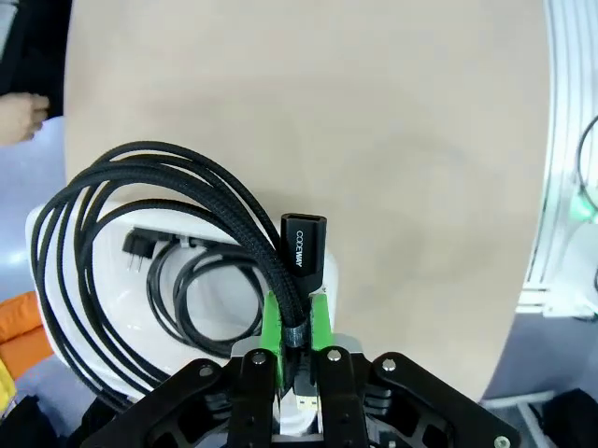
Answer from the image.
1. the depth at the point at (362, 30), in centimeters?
29.4
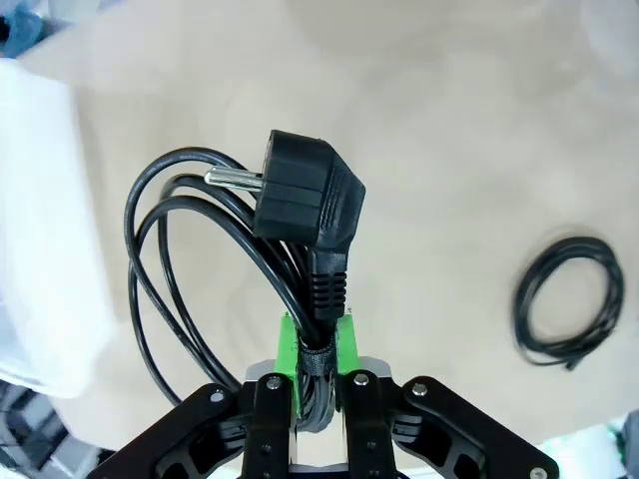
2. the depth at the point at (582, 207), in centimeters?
30.0
